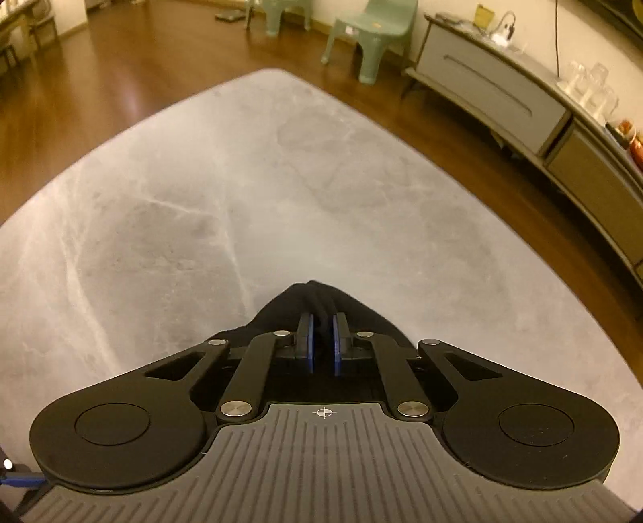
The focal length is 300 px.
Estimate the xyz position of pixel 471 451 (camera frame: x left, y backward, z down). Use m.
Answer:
(-0.028, -0.045, 0.038)

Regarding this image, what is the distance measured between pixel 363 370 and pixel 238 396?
0.043 meters

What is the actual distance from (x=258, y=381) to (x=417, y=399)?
3.8 centimetres

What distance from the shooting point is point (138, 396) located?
56mm

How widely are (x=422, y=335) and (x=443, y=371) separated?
0.154 metres

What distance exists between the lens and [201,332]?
203mm

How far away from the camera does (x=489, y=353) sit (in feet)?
0.710

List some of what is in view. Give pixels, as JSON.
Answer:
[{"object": "black garment", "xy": [321, 297]}, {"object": "long sideboard", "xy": [522, 105]}, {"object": "wooden floor", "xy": [100, 81]}]

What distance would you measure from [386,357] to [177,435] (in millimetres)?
60

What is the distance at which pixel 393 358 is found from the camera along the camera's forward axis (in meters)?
0.082

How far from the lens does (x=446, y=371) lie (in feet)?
0.237

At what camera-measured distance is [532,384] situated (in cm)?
6.1

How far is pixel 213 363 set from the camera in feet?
0.252

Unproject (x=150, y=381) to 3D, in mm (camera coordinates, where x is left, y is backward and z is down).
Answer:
(45, -62, 31)

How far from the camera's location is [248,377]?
70 millimetres
